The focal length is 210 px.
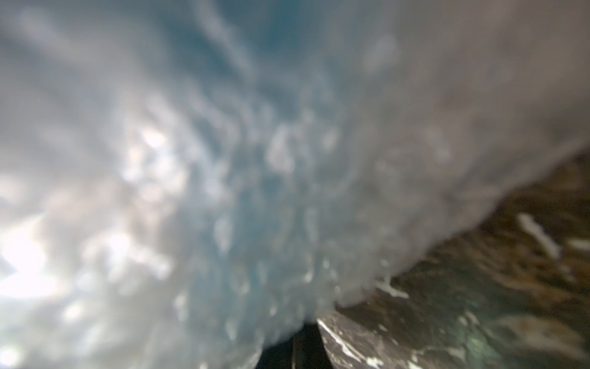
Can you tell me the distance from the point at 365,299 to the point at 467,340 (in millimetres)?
30

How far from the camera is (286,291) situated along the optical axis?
2.86 inches

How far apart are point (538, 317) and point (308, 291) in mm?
61

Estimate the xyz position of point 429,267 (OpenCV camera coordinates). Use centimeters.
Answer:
(4.0, 2.3, 6.0)

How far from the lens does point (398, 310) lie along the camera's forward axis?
2.87 inches

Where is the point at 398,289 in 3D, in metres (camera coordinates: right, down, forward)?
(0.035, 0.033, 0.070)

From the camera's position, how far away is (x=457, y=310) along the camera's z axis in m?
0.060

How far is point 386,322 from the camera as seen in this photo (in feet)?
0.257

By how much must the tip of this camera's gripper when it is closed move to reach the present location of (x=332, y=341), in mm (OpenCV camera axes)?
(19, 24, 10)

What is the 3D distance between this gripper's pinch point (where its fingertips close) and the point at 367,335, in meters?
0.033

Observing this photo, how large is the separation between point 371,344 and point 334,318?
0.017 metres

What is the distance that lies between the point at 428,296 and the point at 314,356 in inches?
1.52

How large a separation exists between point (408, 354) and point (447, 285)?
38mm

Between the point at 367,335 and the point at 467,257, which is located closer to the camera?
the point at 467,257

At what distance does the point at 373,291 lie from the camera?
76 millimetres

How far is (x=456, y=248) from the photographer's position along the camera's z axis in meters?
0.054

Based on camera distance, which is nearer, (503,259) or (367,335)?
(503,259)

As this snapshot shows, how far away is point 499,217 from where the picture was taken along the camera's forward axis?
4.7cm

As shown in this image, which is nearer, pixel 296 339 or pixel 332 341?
pixel 296 339

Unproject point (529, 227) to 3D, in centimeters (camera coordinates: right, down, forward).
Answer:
(5.0, 0.9, 4.4)

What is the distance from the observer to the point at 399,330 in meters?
0.076

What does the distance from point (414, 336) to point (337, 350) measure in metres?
0.048

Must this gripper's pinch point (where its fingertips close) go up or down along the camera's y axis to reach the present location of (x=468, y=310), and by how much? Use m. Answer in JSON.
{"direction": "up", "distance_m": 0.017}

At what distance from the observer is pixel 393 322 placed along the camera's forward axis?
76 millimetres
